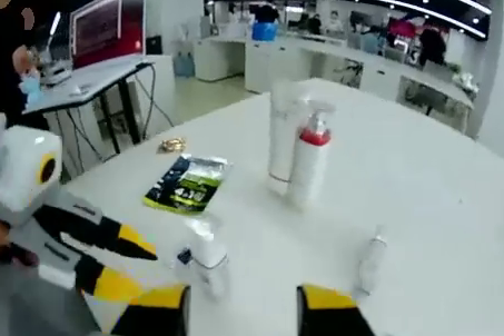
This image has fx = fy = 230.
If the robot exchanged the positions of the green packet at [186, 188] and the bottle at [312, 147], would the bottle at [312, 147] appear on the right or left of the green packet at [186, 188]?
left
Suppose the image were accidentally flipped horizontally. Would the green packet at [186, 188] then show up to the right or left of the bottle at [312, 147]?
right
